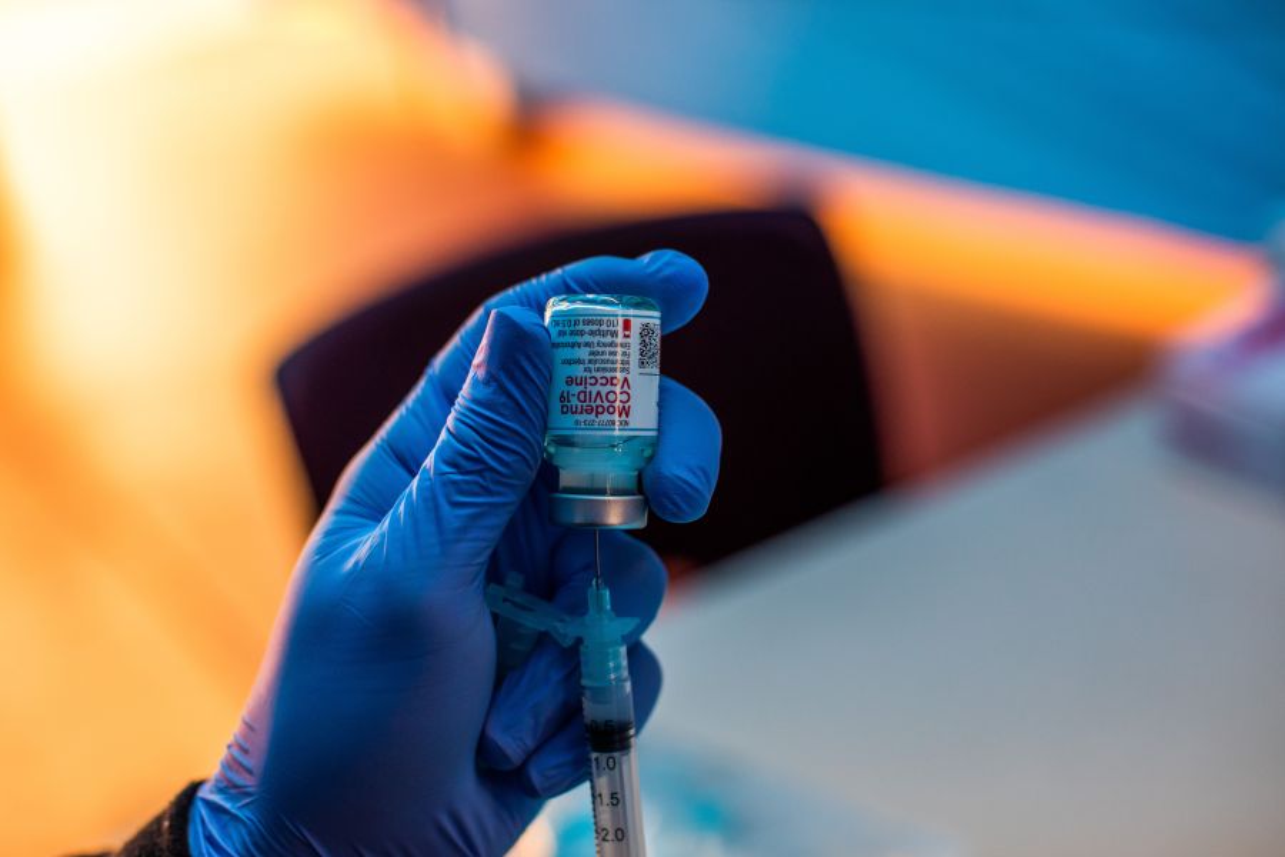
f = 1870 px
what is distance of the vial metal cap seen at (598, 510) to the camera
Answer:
38.6 centimetres
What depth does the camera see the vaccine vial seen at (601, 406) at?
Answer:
37.6 centimetres
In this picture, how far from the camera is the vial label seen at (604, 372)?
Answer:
37.2 centimetres
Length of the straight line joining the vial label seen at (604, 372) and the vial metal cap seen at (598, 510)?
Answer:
3.1 centimetres
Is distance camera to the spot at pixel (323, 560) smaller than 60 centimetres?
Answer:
Yes
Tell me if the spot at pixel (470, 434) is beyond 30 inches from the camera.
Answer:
No
